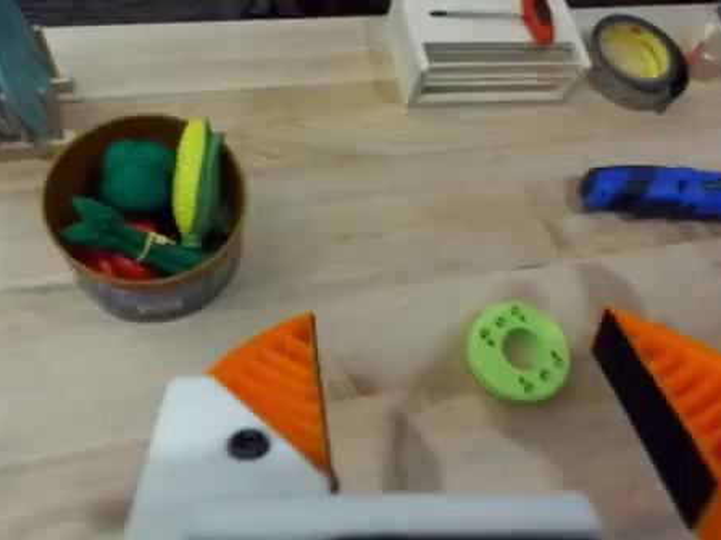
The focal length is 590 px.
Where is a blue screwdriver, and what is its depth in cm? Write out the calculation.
Location: (641, 191)
Edges: (681, 219), (684, 167)
Span in the image = √((684 − 681)² + (219 − 167)²) = 52 px
Physical span ≈ 5.1 cm
Distance from the camera = focal length × physical span ÷ span in the image = 590 × 5.1 ÷ 52 = 57.9 cm
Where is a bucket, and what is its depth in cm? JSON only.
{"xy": [160, 299], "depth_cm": 41.8}
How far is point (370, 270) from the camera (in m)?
0.525
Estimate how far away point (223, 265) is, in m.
0.427
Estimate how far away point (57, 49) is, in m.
0.558
